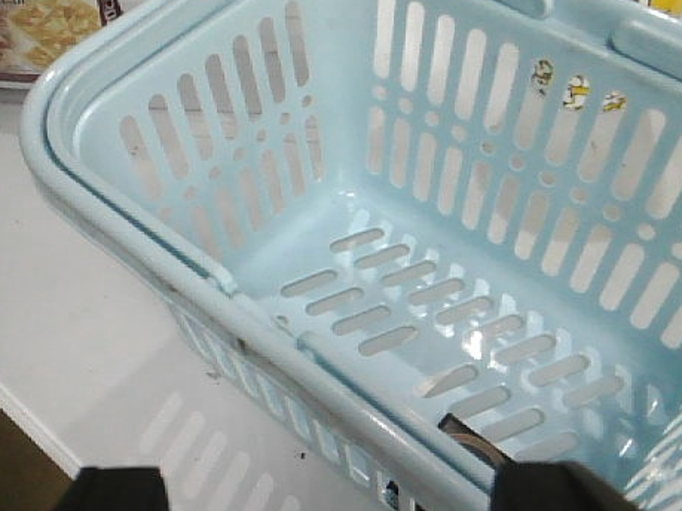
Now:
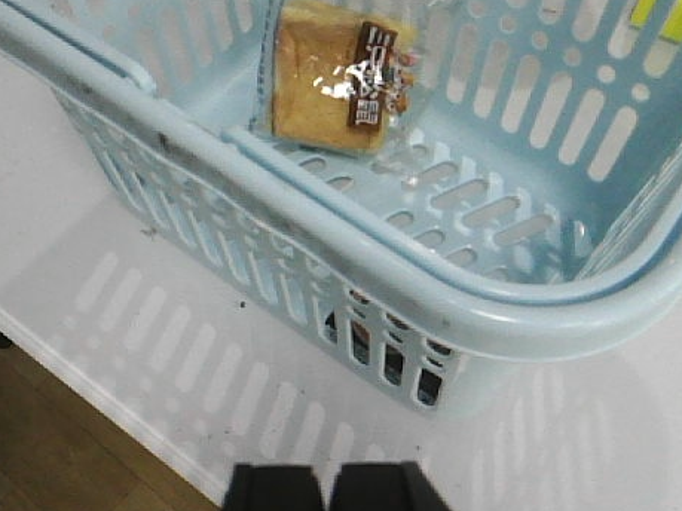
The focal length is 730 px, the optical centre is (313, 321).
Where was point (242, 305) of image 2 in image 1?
[302, 456]
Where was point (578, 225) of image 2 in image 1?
[651, 390]
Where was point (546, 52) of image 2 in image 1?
[618, 224]
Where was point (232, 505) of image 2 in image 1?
on the gripper
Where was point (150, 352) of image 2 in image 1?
[208, 502]
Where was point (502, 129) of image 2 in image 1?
[571, 289]
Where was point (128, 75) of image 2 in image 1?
[211, 275]
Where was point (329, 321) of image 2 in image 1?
[391, 486]
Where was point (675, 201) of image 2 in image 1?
out of view
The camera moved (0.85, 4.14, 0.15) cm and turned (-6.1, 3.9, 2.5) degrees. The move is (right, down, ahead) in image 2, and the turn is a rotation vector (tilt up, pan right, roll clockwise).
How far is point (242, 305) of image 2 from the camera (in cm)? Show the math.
Same point in image 1: (302, 456)
Lens distortion: small
Corrected for the turn = (302, 456) rotated by (6.1, -3.9, -2.5) degrees = (257, 379)
Disparity in y = 379 - 305 = 74 px
Pixels from centre = 379 - 321 = 58 px
Depth = (focal length * move down - pixels from centre * move ahead) / disparity = (730 * 4.14 - 58 * 0.15) / 74 = (3022.2 - 8.7) / 74 = 3013.5 / 74 = 40.7 cm
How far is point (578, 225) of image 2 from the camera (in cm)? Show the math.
Same point in image 1: (651, 390)
Lens distortion: small
Corrected for the turn = (651, 390) rotated by (6.1, -3.9, -2.5) degrees = (592, 298)
Disparity in y = 298 - 225 = 73 px
Pixels from centre = 298 - 321 = -23 px
Depth = (focal length * move down - pixels from centre * move ahead) / disparity = (730 * 4.14 - (-23) * 0.15) / 73 = (3022.2 - (-3.45)) / 73 = 3025.65 / 73 = 41.4 cm
